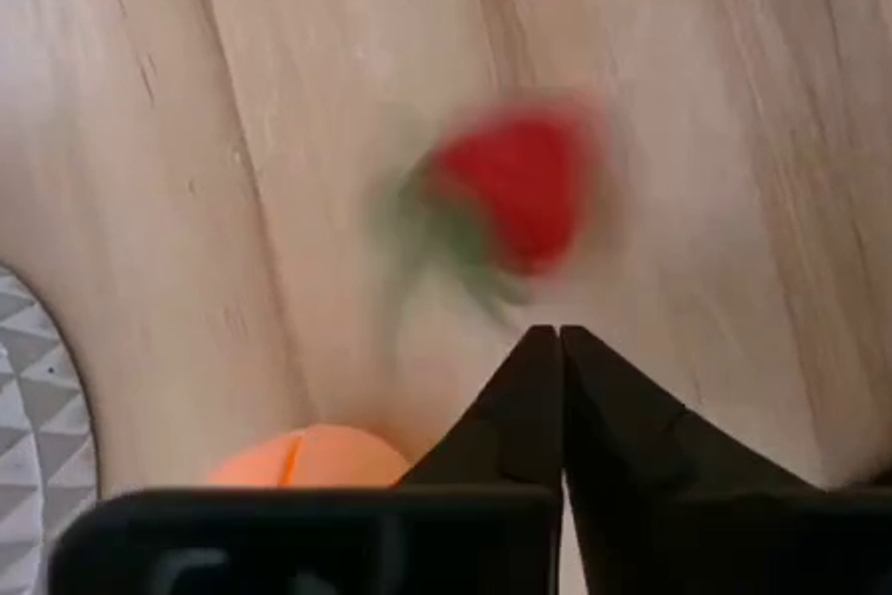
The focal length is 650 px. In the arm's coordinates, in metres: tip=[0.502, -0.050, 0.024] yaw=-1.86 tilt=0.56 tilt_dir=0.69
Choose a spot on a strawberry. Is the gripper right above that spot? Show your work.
Strawberry: at (514, 194)
Where the gripper would land: (607, 330)
Gap right in the image ≈ -0.020 m
Gap up in the image ≈ 0.026 m
Image right, in the arm's axes = (cos(yaw), sin(yaw)) = (cos(-1.86), sin(-1.86)) = (-0.285, -0.958)
Image up, in the arm's axes = (-sin(yaw), cos(yaw)) = (0.958, -0.285)
Move = gap right · image right + gap up · image up = -0.020 · (-0.285, -0.958) + 0.026 · (0.958, -0.285) = (0.031, 0.012) m
New position = tip + move = (0.502, -0.050) + (0.031, 0.012) = (0.533, -0.038) m
Distance to move = √(0.031² + 0.012²) = 0.033 m
Lined up (within 0.02 m)? 0.033 ≥ 0.02, so no
